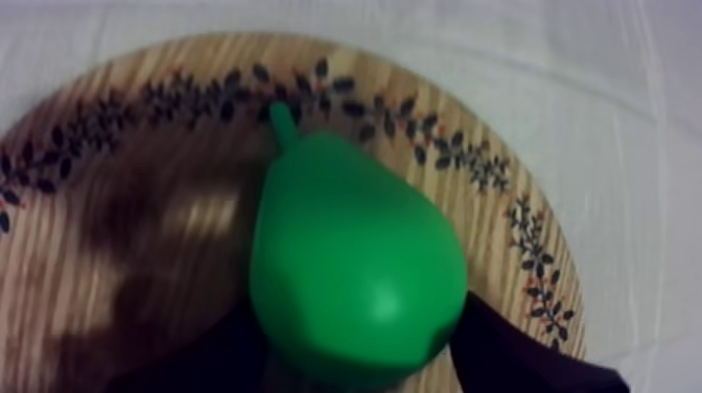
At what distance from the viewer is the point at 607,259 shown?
0.214m

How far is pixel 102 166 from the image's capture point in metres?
0.128

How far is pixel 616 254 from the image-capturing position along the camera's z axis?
218mm

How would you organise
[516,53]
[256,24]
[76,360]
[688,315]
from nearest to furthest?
[76,360] < [256,24] < [516,53] < [688,315]

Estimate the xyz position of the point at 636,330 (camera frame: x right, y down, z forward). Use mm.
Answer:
(203, 93, 224)

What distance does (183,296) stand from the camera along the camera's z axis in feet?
0.453

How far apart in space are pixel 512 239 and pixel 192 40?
0.160 m

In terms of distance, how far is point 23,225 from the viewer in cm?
11.5

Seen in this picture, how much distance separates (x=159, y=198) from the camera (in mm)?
136

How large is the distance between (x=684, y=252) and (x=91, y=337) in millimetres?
402

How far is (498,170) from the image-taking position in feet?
0.569

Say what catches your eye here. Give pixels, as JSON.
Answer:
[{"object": "green pear", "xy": [350, 261]}]

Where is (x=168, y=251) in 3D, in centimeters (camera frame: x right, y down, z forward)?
(-6.7, 1.9, 13.7)

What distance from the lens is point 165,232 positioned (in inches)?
5.38

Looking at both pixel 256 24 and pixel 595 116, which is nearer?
pixel 256 24

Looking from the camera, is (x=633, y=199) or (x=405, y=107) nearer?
(x=405, y=107)

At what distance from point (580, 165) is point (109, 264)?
0.243 m

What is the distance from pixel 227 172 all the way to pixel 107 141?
0.048 metres
